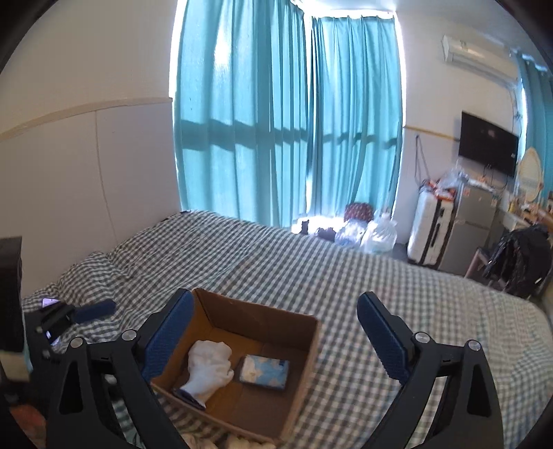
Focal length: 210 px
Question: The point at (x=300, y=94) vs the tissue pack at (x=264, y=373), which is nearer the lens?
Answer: the tissue pack at (x=264, y=373)

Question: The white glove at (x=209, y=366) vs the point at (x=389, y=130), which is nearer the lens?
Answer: the white glove at (x=209, y=366)

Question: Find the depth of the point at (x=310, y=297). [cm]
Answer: 43.3 cm

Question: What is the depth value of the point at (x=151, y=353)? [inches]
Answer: 2.5 in

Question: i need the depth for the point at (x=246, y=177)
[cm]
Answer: 127.0 cm

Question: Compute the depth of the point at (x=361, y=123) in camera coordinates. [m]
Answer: 1.813 m

